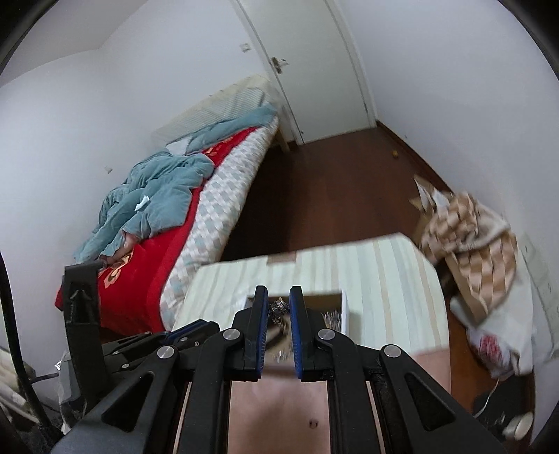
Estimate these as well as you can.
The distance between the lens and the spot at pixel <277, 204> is 154.4 centimetres.
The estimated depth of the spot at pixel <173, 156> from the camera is 109.9 centimetres.
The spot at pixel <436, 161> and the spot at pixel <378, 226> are 58.7 centimetres apart.
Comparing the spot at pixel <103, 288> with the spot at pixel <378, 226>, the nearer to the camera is the spot at pixel <103, 288>.
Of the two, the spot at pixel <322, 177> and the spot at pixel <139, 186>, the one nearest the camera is the spot at pixel <139, 186>.
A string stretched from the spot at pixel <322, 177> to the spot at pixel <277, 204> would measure 41.6 centimetres.
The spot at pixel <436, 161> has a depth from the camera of 98.6 centimetres.
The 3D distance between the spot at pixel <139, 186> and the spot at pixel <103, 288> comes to 64.5 centimetres.
